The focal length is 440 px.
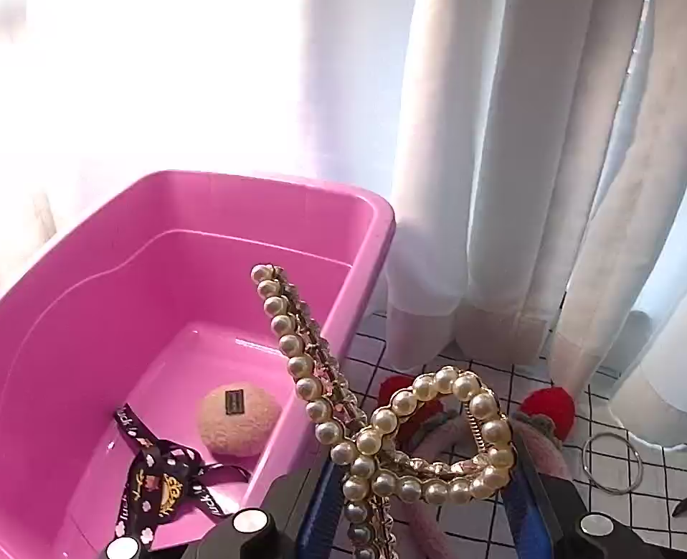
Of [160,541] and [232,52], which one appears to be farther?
[232,52]

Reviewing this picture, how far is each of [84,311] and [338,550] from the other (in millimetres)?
292

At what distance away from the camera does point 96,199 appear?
430 millimetres

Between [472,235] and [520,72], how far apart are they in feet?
0.528

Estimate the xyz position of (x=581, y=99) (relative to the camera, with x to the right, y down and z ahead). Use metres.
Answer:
(0.173, -0.145, 0.283)

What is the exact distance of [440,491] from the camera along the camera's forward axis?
0.300ft

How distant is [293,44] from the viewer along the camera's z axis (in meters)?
0.306

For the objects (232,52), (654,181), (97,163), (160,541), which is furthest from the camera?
(97,163)

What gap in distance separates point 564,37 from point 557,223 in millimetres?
163

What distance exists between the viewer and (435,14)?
0.260m

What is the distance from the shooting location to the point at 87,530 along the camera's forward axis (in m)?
0.295

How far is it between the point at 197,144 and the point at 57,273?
0.209m

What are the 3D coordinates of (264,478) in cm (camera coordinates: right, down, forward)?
(-3.5, 7.9, 16.5)

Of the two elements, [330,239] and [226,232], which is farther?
[226,232]

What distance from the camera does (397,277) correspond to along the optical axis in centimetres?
41.4

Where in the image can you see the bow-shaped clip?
(418, 459)

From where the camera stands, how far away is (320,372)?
11.7cm

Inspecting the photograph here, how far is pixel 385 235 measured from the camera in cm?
30.5
